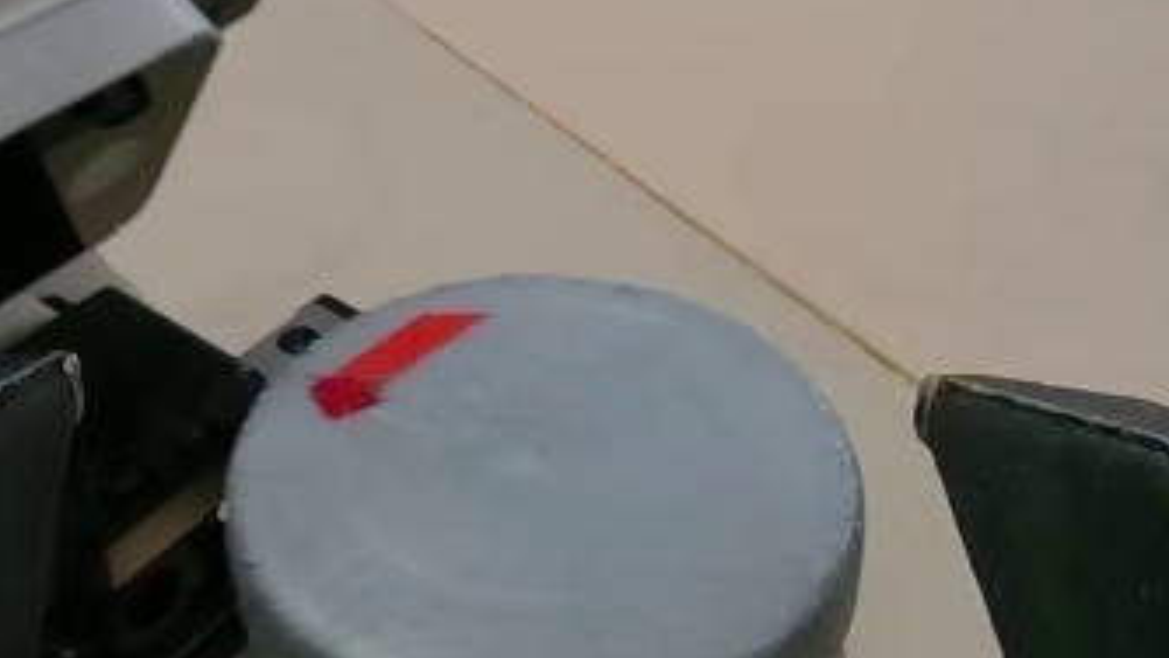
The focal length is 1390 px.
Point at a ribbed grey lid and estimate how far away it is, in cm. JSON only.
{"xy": [551, 512], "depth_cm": 10.4}
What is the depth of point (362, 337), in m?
0.120
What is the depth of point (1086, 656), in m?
0.083
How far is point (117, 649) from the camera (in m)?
0.154
